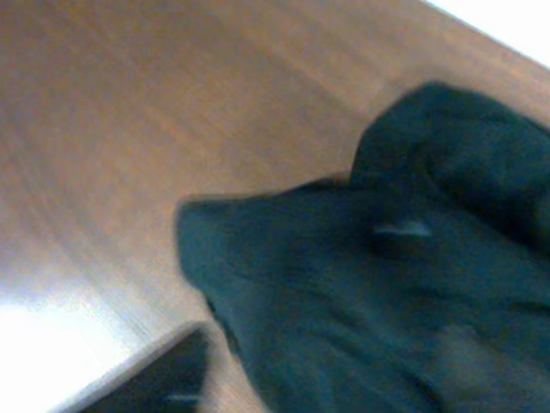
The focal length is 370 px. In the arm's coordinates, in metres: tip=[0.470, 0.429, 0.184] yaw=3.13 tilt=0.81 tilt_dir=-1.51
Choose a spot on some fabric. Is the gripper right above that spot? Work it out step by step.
Fabric: at (485, 231)
Spot straight below the gripper: (349, 348)
Offset right in the image ≈ 0.101 m
Offset up in the image ≈ 0.082 m
Image right, in the arm's axes = (cos(yaw), sin(yaw)) = (cos(3.13), sin(3.13)) = (-1.000, 0.012)
Image up, in the arm's axes = (-sin(yaw), cos(yaw)) = (-0.012, -1.000)
Move = offset right × image right + offset up × image up = 0.101 × (-1.000, 0.012) + 0.082 × (-0.012, -1.000) = (-0.102, -0.081) m
Goal = tip + move = (0.470, 0.429) + (-0.102, -0.081) = (0.368, 0.348) m
Distance to move = √((-0.102)² + (-0.081)²) = 0.130 m
Lined up (within 0.02 m)? 0.130 ≥ 0.02, so no
